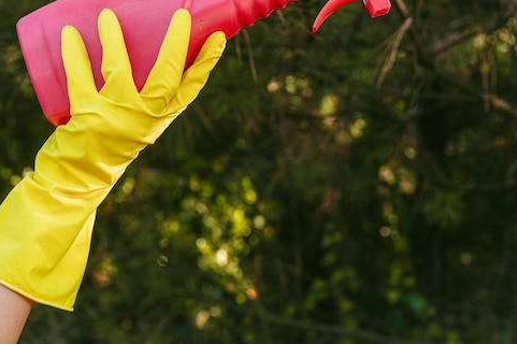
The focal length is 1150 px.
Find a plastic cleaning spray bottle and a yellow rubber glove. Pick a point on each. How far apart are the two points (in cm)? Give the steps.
Plastic cleaning spray bottle: pixel (204, 1), depth: about 84.8 cm
Yellow rubber glove: pixel (87, 160), depth: about 81.9 cm
Difference in the image plane: about 14.3 cm
Depth difference = 84.8 - 81.9 = 2.9 cm
Total distance = sqrt(difference in the image plane^2 + depth difference^2) = sqrt(14.3^2 + 2.9^2) = 14.6 cm
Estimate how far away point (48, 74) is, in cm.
84.6
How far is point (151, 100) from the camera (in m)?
0.83
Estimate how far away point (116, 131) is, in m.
0.82
